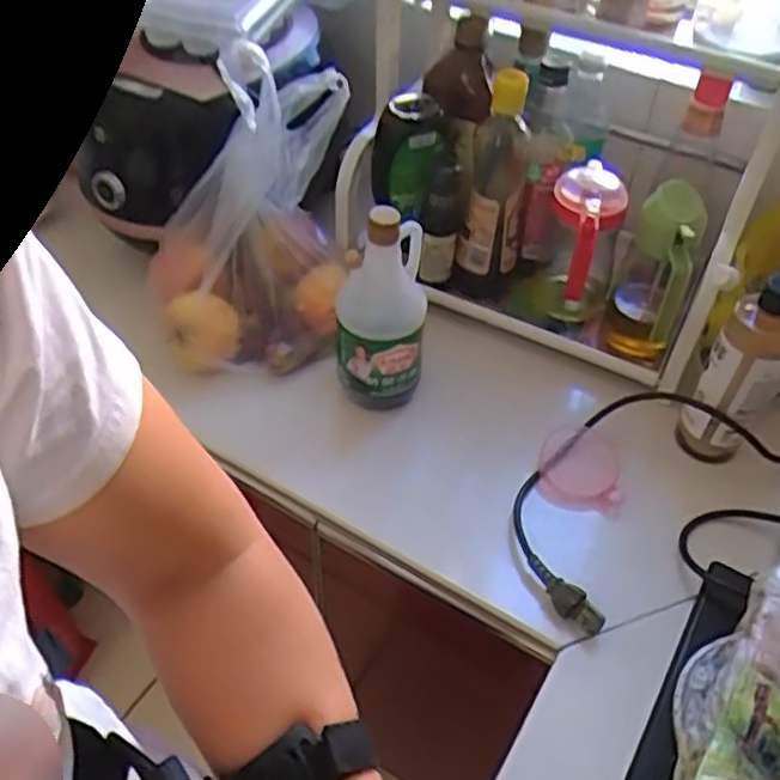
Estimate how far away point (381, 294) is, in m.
0.727
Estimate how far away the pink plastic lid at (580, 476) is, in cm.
76.2
